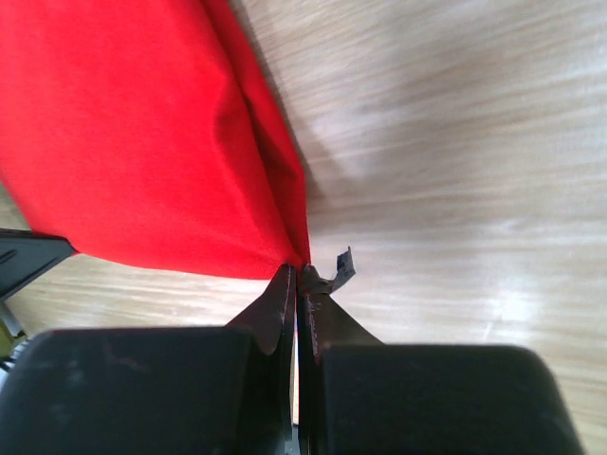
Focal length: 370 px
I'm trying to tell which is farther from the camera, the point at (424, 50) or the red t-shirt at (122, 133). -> the red t-shirt at (122, 133)
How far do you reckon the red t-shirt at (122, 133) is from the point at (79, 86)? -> about 30 millimetres
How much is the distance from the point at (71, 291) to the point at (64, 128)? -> about 234 millimetres
